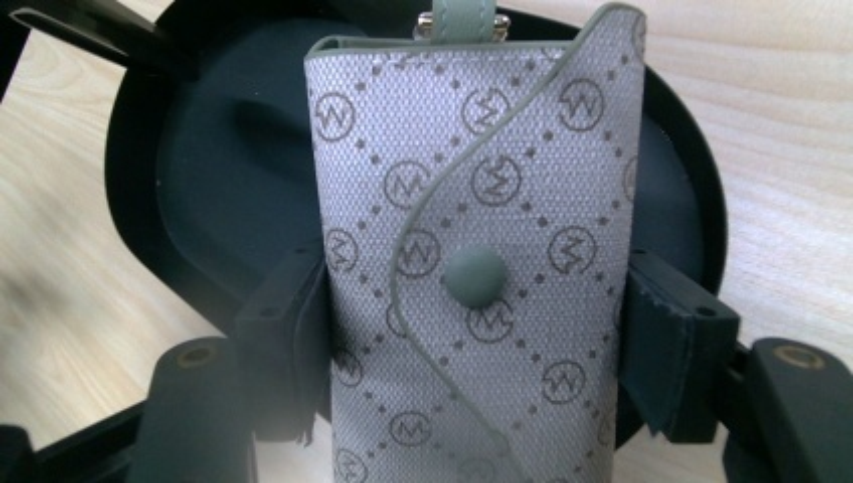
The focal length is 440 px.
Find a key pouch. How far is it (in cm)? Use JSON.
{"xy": [479, 262], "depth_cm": 7.2}
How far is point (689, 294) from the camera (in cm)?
7.2
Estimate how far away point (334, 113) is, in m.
0.071
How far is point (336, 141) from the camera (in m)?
0.072
